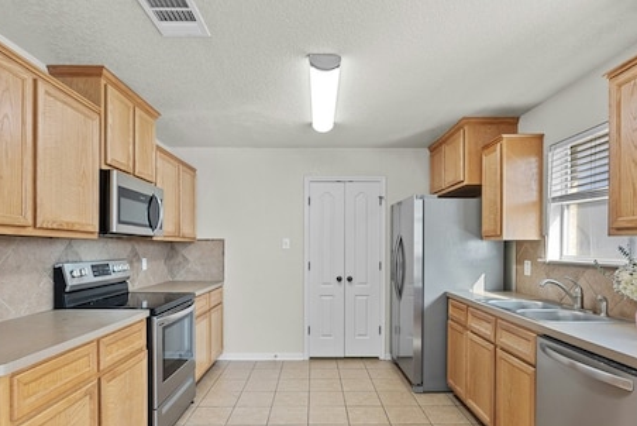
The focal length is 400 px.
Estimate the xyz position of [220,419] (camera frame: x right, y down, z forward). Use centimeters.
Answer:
(-74, 156, 291)

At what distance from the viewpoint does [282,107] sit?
334cm

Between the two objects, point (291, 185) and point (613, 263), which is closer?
point (613, 263)

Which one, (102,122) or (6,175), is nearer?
(6,175)

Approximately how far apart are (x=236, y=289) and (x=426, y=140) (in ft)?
8.78

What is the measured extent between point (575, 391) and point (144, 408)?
2.35 meters

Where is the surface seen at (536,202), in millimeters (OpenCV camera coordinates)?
(1722, -74, 3179)

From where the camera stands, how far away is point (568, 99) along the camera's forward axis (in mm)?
2920

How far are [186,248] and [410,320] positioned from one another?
2594 mm

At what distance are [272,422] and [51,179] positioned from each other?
84.4 inches

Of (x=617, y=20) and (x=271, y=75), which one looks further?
(x=271, y=75)

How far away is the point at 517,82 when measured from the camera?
284 cm

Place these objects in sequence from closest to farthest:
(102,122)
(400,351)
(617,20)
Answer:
(617,20) < (102,122) < (400,351)

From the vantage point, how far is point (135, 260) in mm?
3691

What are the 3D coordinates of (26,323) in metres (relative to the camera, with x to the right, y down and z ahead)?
(-1.49, 0.57, 2.02)

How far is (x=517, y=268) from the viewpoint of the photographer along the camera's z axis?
347cm

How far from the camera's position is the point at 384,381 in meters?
3.76

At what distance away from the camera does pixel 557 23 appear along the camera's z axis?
210 centimetres

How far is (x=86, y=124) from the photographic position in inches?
92.5

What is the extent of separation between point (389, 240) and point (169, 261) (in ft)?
8.23

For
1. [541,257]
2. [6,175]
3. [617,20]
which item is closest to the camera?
[6,175]

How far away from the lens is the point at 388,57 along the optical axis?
2.46m

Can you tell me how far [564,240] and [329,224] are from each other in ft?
7.83
